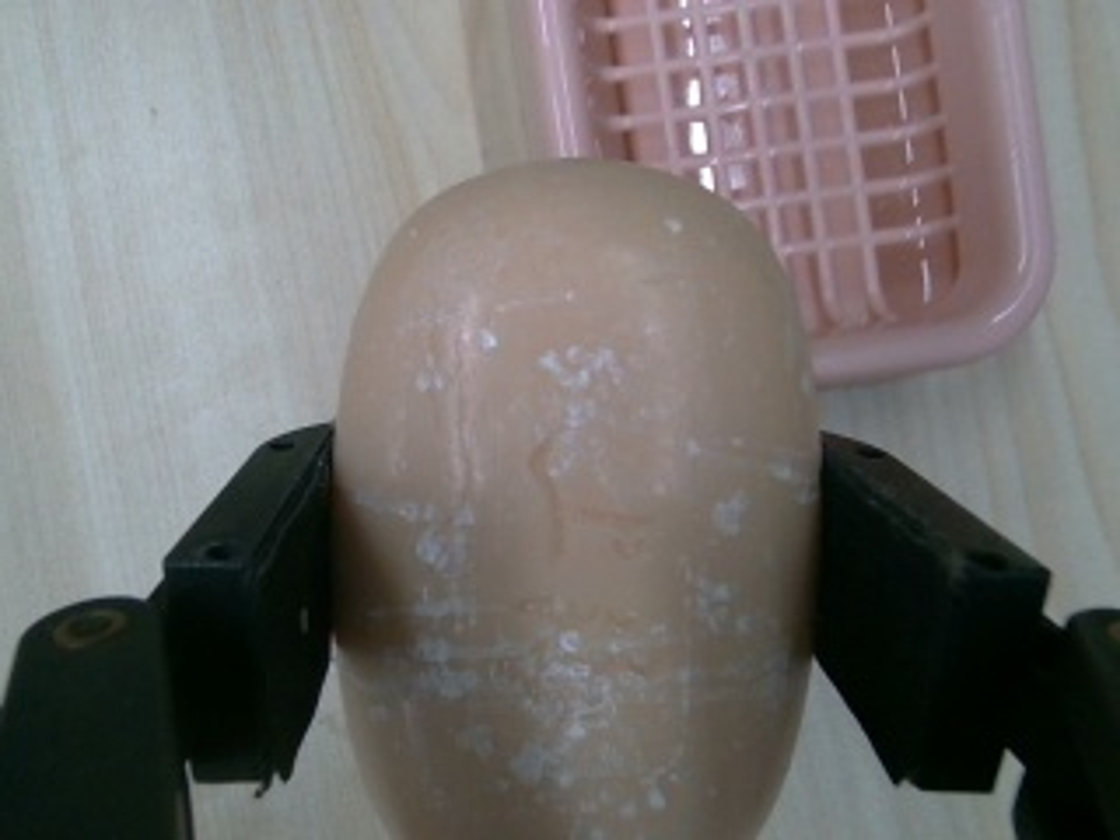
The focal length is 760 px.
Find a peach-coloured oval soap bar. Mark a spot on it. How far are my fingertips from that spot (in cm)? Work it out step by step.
Where the fingertips would meet: pixel (548, 463), depth ~ 11.2 cm
Peach-coloured oval soap bar: pixel (579, 432), depth ~ 6.7 cm
Ahead = object depth - fingertip depth = 6.7 - 11.2 = -4.5 cm
Right of the fingertips ~ -0.1 cm
Down from the fingertips ~ -0.5 cm
Distance = sqrt(ahead**2 + right**2 + down**2) = sqrt((-4.5)**2 + (-0.1)**2 + (-0.5)**2) = 4.5 cm
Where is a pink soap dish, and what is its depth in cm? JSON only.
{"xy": [841, 110], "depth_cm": 14.8}
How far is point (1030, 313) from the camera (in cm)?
13.1
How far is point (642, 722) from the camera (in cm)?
6.7
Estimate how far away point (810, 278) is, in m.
0.149
